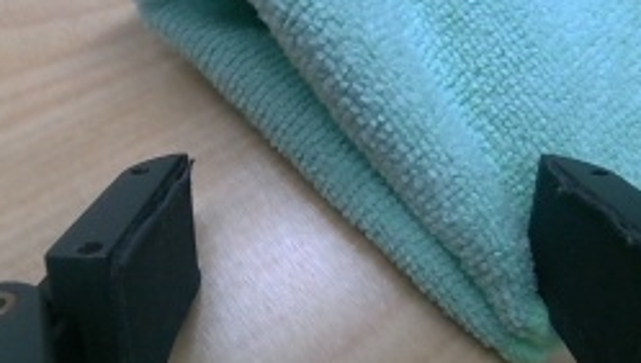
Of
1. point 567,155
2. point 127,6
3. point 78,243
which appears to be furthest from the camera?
point 127,6

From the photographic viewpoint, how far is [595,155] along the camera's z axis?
0.102 m

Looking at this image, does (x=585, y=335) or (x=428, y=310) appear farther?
(x=428, y=310)

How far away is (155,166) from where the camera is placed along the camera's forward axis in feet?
0.294

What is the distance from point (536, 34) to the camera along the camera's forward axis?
0.106 metres

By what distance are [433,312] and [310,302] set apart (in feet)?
0.077

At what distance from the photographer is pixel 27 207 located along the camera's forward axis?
0.109m

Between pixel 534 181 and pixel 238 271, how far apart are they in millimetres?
57

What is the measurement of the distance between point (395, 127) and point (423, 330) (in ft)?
0.127

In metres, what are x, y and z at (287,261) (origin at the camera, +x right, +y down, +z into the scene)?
(-0.006, 0.015, 0.107)

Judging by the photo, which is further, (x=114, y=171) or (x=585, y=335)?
(x=114, y=171)

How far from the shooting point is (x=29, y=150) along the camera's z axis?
0.374 feet

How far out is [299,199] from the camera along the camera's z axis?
0.114m

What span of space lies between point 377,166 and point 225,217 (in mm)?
33

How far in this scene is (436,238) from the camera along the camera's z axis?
3.81 inches

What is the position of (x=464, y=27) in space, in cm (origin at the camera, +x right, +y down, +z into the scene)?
(2.6, -2.8, 10.3)

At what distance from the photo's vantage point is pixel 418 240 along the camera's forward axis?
0.100m

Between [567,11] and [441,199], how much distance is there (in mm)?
49

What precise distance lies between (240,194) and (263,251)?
0.043ft

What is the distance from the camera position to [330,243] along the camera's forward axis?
110 millimetres

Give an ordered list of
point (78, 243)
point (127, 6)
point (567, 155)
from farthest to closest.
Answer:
point (127, 6), point (567, 155), point (78, 243)

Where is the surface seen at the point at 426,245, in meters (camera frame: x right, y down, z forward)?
(0.019, 0.012, 0.100)

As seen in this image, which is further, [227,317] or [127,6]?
[127,6]
